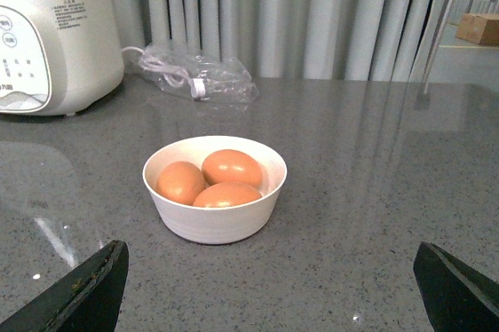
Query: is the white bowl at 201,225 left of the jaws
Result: Yes.
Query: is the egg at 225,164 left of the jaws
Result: Yes.
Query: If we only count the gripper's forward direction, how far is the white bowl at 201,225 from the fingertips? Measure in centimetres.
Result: 12.8 cm.
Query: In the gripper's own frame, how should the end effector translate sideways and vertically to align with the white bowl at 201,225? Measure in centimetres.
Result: Left 3.4 cm and down 9.3 cm.
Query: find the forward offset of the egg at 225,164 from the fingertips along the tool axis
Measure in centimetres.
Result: 20.2 cm.
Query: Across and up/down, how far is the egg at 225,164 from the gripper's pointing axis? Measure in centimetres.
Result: Left 1.9 cm and down 8.2 cm.
